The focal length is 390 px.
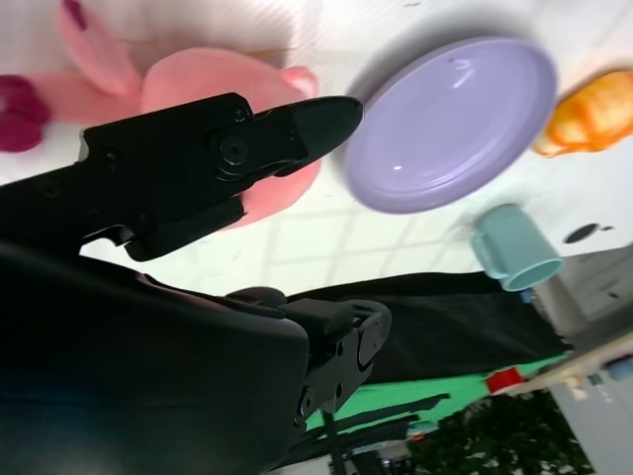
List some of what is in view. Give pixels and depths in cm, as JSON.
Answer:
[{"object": "lavender plate", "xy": [455, 123], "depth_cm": 35.7}]

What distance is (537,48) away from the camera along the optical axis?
0.28 m

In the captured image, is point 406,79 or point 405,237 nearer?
point 406,79

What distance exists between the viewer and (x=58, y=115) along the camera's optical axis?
0.610 feet

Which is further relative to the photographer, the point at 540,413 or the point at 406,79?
the point at 540,413

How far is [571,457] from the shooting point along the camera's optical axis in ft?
13.35

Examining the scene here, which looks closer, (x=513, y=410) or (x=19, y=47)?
(x=19, y=47)

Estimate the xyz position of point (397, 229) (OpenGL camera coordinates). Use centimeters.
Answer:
(10.0, 1.4, -50.2)

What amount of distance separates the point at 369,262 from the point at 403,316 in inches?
15.95

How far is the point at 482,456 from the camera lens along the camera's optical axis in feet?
14.20

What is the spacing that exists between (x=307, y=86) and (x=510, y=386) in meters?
1.08

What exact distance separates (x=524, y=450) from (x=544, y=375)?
115.50 inches

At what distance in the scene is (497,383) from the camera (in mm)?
1051

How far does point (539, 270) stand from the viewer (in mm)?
499

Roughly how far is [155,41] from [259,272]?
32.2cm

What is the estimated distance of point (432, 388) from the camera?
0.98 meters

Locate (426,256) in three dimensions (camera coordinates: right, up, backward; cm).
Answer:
(16.1, -2.5, -58.5)

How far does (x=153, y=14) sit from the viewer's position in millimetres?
230
